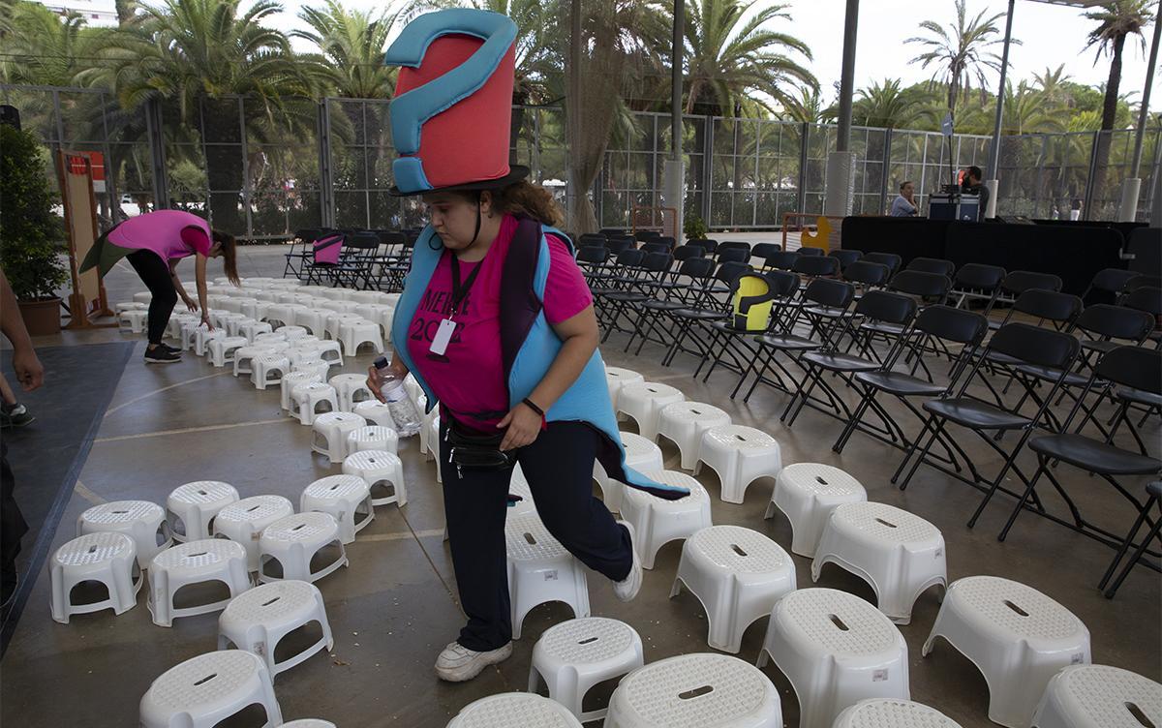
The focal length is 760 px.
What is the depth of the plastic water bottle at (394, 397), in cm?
270.1
